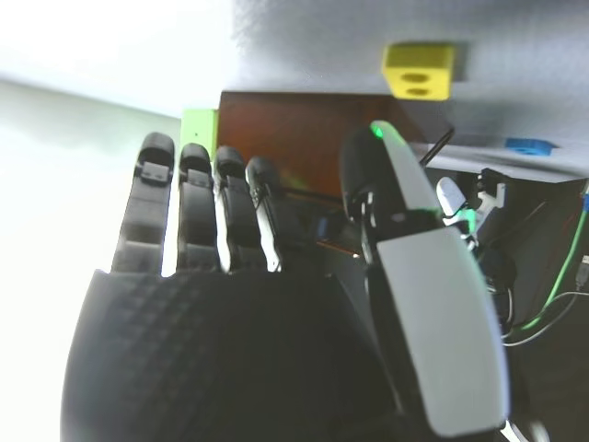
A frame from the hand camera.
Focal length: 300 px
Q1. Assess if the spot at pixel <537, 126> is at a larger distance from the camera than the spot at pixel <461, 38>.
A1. yes

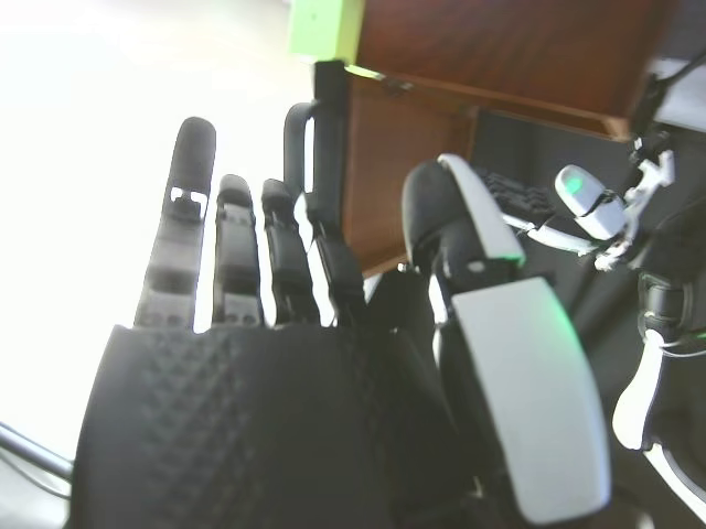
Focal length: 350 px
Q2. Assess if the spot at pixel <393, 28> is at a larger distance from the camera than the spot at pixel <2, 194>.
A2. no

